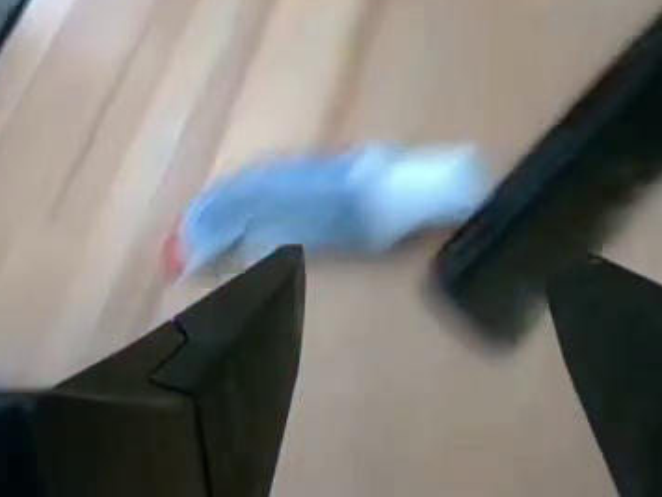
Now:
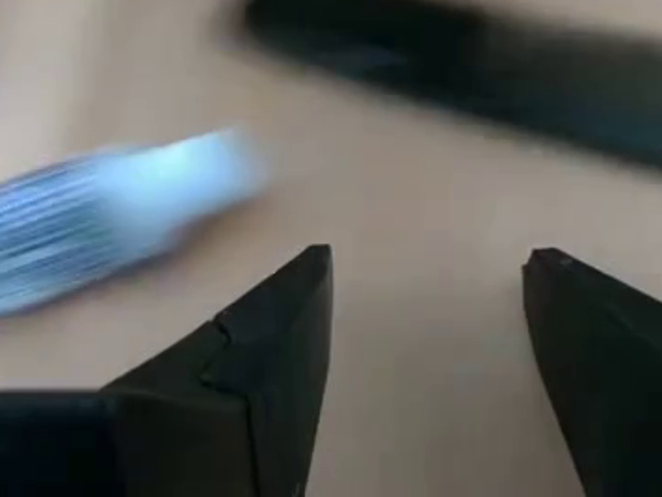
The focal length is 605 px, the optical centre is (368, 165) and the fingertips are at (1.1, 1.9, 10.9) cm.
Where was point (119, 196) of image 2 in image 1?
[381, 189]
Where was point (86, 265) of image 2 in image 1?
[342, 239]
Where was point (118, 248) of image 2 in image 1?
[371, 230]
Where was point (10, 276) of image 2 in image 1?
[278, 236]
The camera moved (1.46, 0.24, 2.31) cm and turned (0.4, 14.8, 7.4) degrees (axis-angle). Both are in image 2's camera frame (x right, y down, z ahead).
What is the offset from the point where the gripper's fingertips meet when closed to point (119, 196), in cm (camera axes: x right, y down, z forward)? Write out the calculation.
Match in image 1: (381, 189)
Lens distortion: small
Corrected for the turn = (381, 189) rotated by (-0.4, -14.8, -7.4) degrees = (226, 202)
Parallax in x = 226 - 119 = 107 px
Pixels from centre = 226 - 368 = -142 px
Depth = (focal length * move right - pixels from centre * move ahead) / parallax = (605 * 1.46 - (-142) * 2.31) / 107 = (883.3 - (-328.02)) / 107 = 1211.32 / 107 = 11.3 cm
Right of the camera = (x - centre x) * depth / focal length = (119 - 368) * 11.3 / 605 = -4.7 cm
Down from the camera = (y - centre y) * depth / focal length = (196 - 165) * 11.3 / 605 = 0.6 cm
From the fingertips = (right, down, depth) - fingertips = (-4.7, 0.6, 11.3) - (1.1, 1.9, 10.9) = (-5.8, -1.3, 0.4) cm
Between the fingers? no
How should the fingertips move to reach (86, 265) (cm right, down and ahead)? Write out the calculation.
Match in image 1: (342, 239)
Lens distortion: small
Corrected for the turn = (342, 239) rotated by (-0.4, -14.8, -7.4) degrees = (191, 260)
Parallax in x = 191 - 86 = 105 px
Pixels from centre = 191 - 368 = -177 px
Depth = (focal length * move right - pixels from centre * move ahead) / parallax = (605 * 1.46 - (-177) * 2.31) / 105 = (883.3 - (-408.87)) / 105 = 1292.17 / 105 = 12.3 cm
Right of the camera = (x - centre x) * depth / focal length = (86 - 368) * 12.3 / 605 = -5.7 cm
Down from the camera = (y - centre y) * depth / focal length = (265 - 165) * 12.3 / 605 = 2.0 cm
From the fingertips = (right, down, depth) - fingertips = (-5.7, 2.0, 12.3) - (1.1, 1.9, 10.9) = (-6.8, 0.1, 1.4) cm
Between the fingers? no
